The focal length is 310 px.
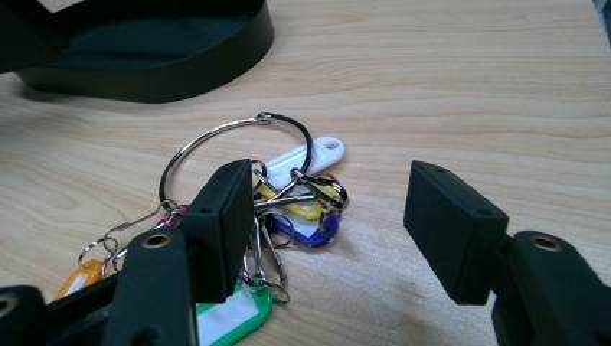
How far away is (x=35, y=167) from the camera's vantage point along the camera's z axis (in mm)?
218

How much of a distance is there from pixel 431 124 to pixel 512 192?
55 mm

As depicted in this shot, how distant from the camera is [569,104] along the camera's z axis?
0.538 ft

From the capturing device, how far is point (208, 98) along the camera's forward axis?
0.234 m

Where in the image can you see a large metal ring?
[216,144]

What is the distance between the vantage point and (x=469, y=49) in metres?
0.213

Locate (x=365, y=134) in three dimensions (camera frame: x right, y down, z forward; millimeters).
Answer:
(34, -21, 178)

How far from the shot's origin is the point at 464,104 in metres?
0.179

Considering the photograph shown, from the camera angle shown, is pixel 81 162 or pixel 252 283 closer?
pixel 252 283

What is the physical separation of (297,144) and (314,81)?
6.4cm

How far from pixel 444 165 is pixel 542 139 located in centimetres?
5.0

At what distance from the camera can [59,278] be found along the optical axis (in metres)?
0.153

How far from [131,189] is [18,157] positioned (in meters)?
0.121

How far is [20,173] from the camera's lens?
0.713ft

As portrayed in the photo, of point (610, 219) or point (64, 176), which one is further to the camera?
point (64, 176)

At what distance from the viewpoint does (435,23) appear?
0.243 m

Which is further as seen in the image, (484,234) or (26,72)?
(26,72)

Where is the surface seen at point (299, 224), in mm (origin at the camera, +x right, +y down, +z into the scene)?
(-3, 23, 142)
